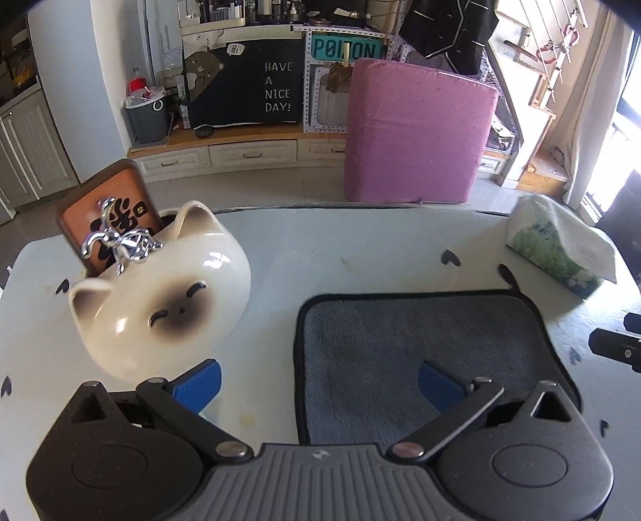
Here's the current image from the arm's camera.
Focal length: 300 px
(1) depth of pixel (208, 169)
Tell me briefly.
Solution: It's about 150.7 centimetres away.
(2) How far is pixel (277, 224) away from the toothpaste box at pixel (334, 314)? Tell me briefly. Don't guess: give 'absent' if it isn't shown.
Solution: absent
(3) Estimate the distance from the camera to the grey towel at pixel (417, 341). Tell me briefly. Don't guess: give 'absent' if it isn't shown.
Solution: Estimated at 27.5 centimetres.
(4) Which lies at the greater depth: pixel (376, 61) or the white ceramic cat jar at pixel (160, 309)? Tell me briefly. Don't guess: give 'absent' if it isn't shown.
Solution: pixel (376, 61)
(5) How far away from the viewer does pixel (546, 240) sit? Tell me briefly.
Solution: Roughly 31.0 centimetres from the viewpoint.
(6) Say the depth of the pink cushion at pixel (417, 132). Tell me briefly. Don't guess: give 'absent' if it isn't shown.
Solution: Looks like 118.8 centimetres.
